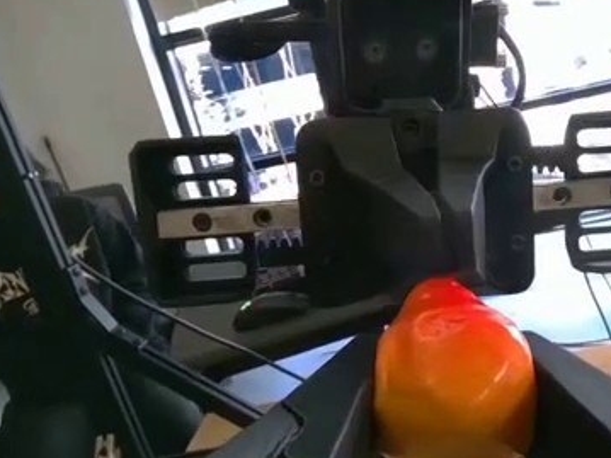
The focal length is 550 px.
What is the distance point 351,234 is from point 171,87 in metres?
3.598

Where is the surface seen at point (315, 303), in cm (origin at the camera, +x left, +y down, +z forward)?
(-0.4, 2.4, 17.9)

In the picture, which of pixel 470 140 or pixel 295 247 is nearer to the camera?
pixel 470 140

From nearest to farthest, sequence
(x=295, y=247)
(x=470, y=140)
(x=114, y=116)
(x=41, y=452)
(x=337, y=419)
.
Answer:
(x=337, y=419)
(x=470, y=140)
(x=295, y=247)
(x=41, y=452)
(x=114, y=116)

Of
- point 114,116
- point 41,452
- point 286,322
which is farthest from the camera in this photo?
point 114,116

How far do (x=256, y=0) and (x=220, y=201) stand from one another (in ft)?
11.237

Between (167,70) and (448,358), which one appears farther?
(167,70)

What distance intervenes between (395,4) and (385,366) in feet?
0.477

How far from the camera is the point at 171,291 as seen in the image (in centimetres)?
20.2

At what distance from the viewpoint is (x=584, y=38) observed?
309.9 cm

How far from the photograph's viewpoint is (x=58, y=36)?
3.357 metres

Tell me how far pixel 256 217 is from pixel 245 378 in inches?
28.44

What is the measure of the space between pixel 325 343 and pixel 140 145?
72.2 centimetres

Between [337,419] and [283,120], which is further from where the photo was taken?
[283,120]

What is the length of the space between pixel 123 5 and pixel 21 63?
0.646m

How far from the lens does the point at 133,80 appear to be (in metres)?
3.402

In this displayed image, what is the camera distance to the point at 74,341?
0.597 metres

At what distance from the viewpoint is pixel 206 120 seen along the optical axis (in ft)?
11.932

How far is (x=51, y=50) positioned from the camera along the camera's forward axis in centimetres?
337.0

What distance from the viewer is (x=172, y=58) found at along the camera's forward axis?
3565 mm

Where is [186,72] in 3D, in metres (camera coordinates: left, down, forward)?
(0.704, -0.950, 3.575)

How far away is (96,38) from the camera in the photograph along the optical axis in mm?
3360

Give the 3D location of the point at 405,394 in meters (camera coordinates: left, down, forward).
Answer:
(-0.016, 0.026, 0.083)
